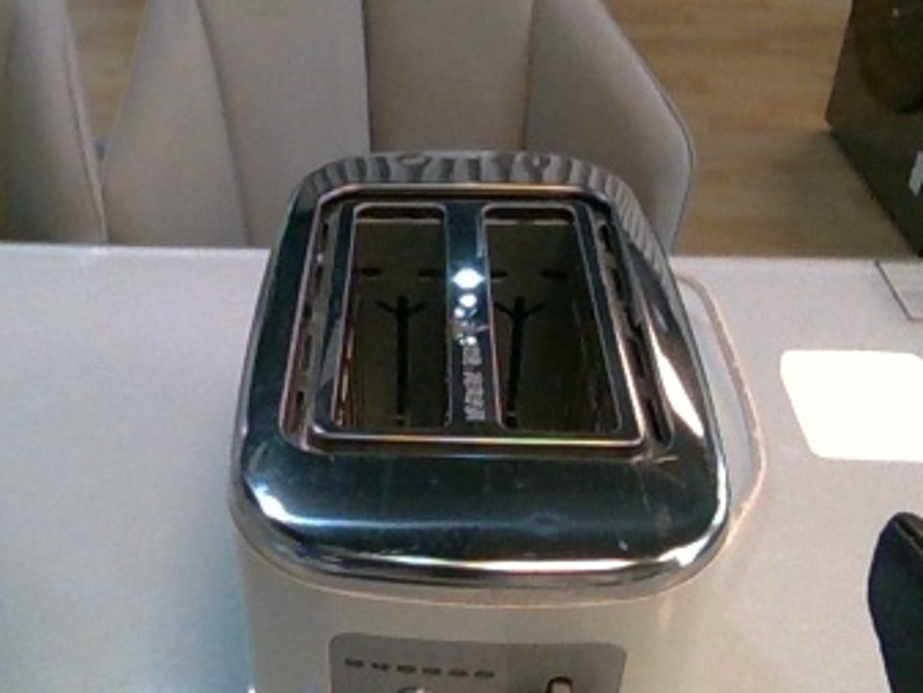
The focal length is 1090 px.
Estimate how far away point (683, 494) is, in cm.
31.2
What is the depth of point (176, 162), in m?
0.88
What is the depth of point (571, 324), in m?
0.43
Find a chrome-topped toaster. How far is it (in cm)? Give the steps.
Location: (491, 480)
Edges: (230, 493), (732, 535)
Span in pixels = √((732 − 230)² + (535 − 493)²) = 504 px
True span ≈ 14.5 cm
Depth = focal length × true span / span in pixels = 1090 × 14.5 / 504 = 31.4 cm
